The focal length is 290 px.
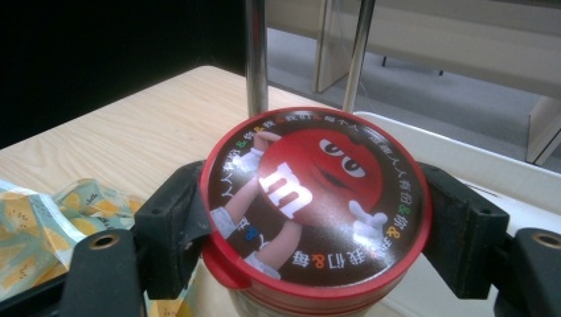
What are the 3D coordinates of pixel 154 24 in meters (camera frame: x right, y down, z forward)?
(-0.486, -0.519, 1.104)

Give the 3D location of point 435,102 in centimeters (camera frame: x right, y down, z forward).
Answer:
(100.0, -36.0, 183.7)

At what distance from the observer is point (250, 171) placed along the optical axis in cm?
8.4

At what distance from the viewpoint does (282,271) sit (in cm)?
6.7

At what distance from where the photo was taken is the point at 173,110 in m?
0.480

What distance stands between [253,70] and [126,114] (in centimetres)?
39.3

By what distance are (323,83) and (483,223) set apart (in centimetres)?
186.8

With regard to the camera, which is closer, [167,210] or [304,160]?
[167,210]

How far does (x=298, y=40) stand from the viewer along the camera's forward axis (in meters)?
2.597

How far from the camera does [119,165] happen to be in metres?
0.373

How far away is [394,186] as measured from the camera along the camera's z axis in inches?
3.25

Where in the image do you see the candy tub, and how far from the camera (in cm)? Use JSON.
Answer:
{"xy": [316, 209], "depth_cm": 7.7}

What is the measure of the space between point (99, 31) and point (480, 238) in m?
1.143

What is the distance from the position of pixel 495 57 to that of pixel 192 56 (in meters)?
1.407

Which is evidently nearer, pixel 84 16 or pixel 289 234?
pixel 289 234

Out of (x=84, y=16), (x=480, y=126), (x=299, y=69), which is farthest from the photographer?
(x=299, y=69)

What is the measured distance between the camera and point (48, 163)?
0.373m

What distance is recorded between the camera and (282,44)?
98.99 inches
